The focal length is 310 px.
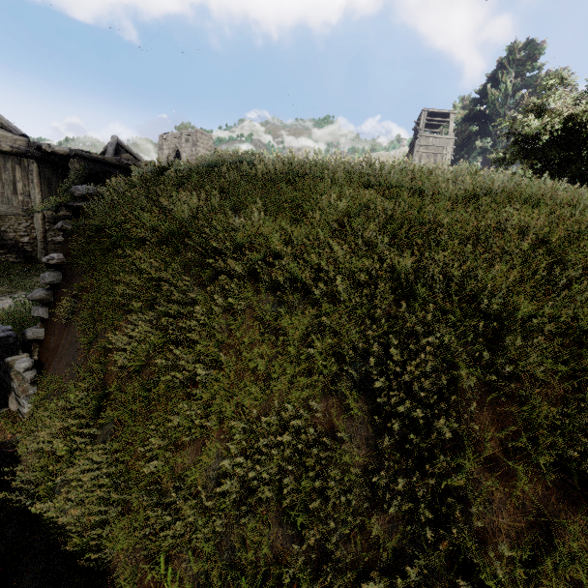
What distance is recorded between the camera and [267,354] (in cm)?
210

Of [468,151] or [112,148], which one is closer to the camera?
[112,148]

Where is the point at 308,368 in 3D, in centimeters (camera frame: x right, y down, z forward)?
(10, 48, 201)

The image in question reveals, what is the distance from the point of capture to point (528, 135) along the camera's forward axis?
1124 centimetres

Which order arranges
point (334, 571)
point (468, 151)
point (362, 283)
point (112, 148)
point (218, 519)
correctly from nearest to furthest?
point (334, 571), point (218, 519), point (362, 283), point (112, 148), point (468, 151)

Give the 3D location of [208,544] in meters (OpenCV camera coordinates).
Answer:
(-0.46, 1.37, 1.72)

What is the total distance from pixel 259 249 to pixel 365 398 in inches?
54.6

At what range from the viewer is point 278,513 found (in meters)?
1.70

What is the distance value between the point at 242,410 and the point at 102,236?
110 inches

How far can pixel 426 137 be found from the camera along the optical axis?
2825 centimetres

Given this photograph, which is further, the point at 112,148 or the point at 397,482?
the point at 112,148

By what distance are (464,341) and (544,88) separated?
15757 millimetres

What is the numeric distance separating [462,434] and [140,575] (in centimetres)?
191

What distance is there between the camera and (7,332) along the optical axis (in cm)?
450

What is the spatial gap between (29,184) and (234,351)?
54.2ft

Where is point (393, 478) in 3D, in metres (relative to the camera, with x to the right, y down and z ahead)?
(0.49, 0.91, 1.54)

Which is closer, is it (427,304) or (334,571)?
(334,571)

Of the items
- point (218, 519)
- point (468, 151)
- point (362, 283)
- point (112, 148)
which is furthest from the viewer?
point (468, 151)

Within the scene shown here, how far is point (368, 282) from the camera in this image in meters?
2.05

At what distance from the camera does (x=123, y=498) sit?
6.83ft

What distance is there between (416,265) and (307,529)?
1554 mm

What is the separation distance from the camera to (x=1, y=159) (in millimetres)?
12494

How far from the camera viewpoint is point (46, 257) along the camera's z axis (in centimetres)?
429
